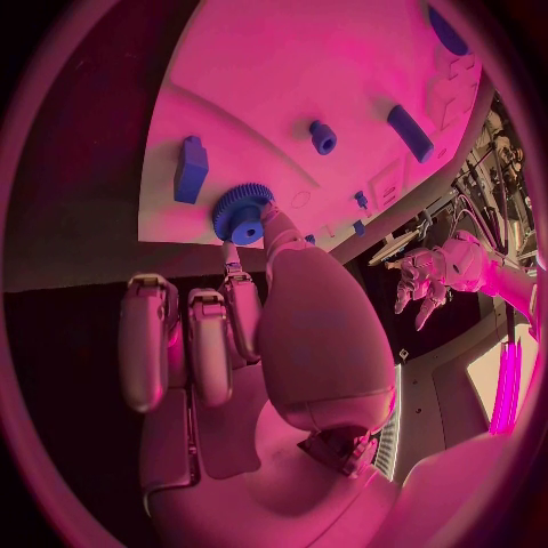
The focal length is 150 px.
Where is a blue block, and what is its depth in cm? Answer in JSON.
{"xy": [191, 168], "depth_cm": 6.0}
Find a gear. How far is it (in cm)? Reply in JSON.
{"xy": [242, 214], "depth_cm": 11.7}
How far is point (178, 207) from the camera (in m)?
0.104
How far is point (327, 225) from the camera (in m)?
0.234
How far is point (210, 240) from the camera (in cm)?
15.9
